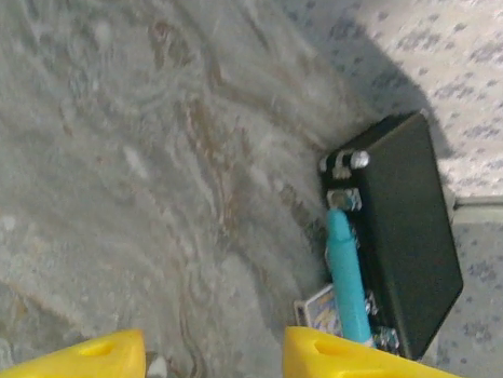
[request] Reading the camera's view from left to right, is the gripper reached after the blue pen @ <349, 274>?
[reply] No.
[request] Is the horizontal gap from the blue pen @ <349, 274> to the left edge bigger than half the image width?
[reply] Yes.
